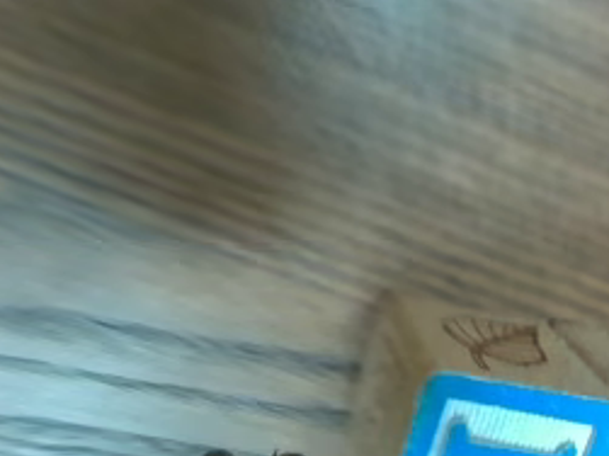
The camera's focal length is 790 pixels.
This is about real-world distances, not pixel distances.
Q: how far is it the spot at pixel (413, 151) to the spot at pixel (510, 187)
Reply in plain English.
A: Roughly 1.8 cm.
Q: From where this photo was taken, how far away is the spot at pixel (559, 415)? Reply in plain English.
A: It's about 11.2 cm away.
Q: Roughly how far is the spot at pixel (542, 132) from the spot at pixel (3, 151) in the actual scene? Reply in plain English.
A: Approximately 8.8 cm.
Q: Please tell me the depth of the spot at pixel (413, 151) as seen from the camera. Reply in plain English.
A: Its depth is about 13.0 cm.
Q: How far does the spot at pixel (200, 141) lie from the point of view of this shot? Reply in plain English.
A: 12.6 cm or so.
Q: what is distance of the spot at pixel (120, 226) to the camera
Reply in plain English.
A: It's roughly 12.9 cm from the lens.
